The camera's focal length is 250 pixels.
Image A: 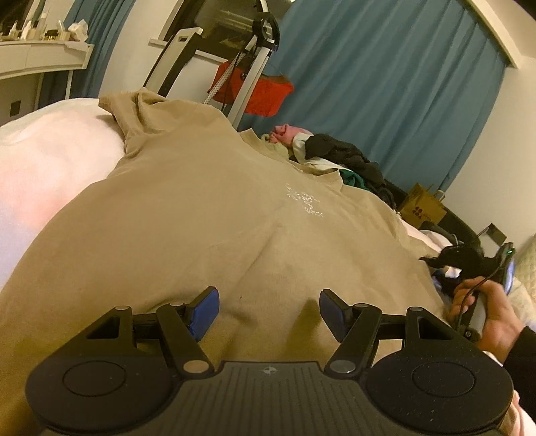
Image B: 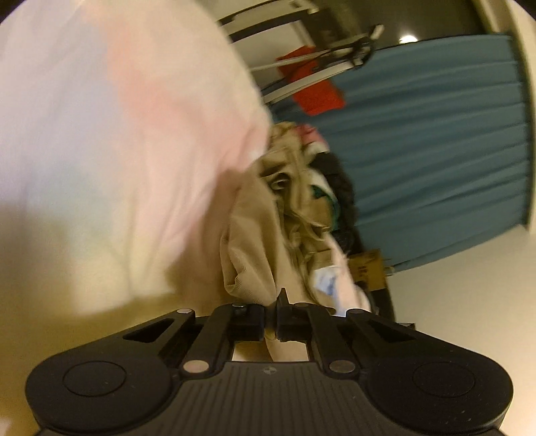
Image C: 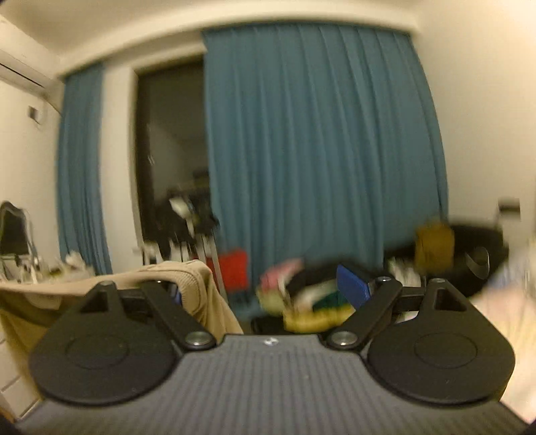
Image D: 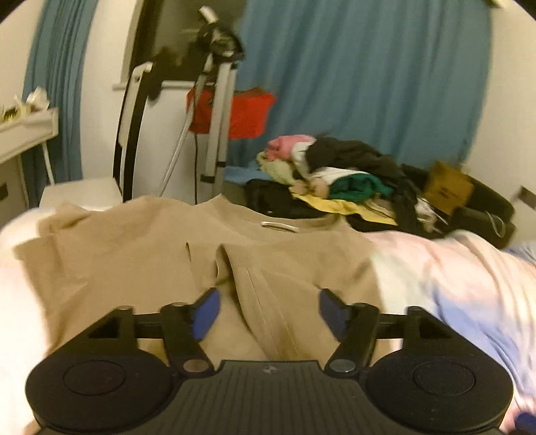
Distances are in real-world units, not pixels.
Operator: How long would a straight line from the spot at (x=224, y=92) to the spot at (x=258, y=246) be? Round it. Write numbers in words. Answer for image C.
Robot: ninety-nine centimetres
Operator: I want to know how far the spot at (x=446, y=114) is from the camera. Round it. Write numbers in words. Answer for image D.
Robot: one hundred thirteen centimetres
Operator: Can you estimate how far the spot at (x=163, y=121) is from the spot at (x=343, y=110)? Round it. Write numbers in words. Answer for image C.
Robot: one hundred thirty-one centimetres
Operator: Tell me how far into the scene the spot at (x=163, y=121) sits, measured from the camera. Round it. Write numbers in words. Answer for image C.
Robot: one hundred seventy centimetres
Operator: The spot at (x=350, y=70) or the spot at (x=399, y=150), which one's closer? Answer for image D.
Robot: the spot at (x=350, y=70)
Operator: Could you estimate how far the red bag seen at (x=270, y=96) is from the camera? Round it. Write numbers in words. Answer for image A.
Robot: ninety-six centimetres
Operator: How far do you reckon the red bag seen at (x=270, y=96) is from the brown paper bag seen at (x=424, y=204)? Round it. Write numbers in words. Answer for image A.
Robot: one hundred seventeen centimetres
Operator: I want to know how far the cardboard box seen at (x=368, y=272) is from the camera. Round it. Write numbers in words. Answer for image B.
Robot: one hundred sixty-three centimetres
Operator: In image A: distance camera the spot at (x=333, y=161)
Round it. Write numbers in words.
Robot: one hundred eight centimetres
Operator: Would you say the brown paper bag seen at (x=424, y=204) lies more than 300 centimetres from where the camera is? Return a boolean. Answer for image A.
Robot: false
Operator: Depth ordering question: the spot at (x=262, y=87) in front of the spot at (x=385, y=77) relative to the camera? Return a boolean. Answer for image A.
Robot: true
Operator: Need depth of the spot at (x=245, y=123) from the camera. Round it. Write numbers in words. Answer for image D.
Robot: eighty-five centimetres
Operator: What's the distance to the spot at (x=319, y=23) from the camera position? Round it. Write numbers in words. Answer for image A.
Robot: one hundred centimetres
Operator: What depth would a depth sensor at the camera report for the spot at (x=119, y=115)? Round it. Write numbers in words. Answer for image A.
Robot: twenty-seven centimetres
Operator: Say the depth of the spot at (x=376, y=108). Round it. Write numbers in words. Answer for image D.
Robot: one hundred thirteen centimetres
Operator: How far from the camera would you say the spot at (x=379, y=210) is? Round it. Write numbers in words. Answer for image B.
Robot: one hundred sixty centimetres
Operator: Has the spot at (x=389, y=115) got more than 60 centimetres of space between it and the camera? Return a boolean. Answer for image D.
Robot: true
